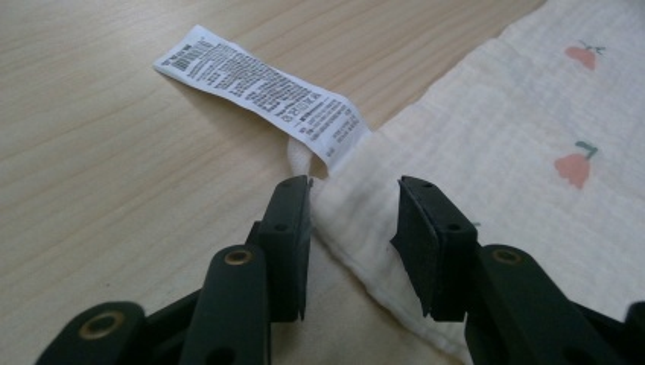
3D dist point (225, 218) to point (332, 149): 4.6 centimetres
point (489, 120) to point (75, 186) dist: 16.6 centimetres
far object point (489, 120) vs point (355, 350): point (489, 120)
line length point (355, 350) to point (335, 148): 7.0 centimetres
farther from camera (point (225, 218) vs point (367, 123)): point (367, 123)
depth reading for point (332, 149): 12.6 centimetres
point (75, 186) depth value: 10.8 centimetres
depth at point (335, 148): 12.7 centimetres
